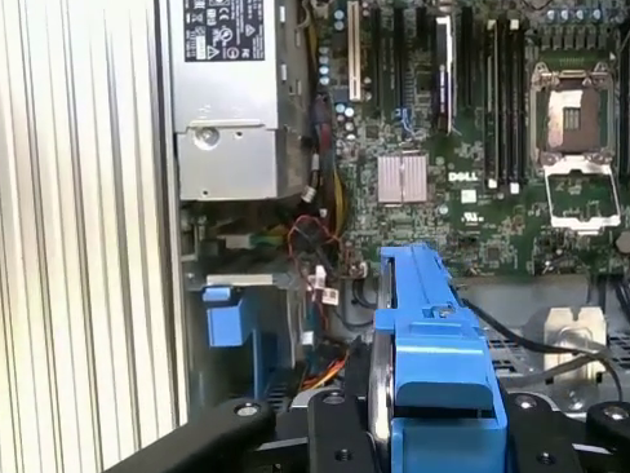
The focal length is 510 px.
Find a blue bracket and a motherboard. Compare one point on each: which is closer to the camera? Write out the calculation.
Blue bracket: pixel (446, 454), depth ≈ 9.7 cm
Motherboard: pixel (495, 89), depth ≈ 46.4 cm
Comparison: 9.7 < 46.4
Closer: blue bracket
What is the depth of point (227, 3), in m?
0.321
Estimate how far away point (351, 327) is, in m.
0.499
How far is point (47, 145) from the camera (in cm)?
50.3
